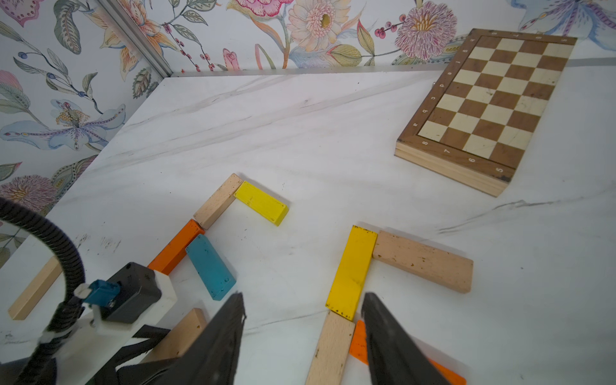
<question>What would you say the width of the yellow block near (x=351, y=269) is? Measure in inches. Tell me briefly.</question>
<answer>The span of the yellow block near (x=351, y=269) from edge to edge is 1.2 inches.</answer>
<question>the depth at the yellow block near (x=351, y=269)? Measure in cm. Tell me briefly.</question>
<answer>The camera sees the yellow block near (x=351, y=269) at a depth of 23.7 centimetres.</answer>
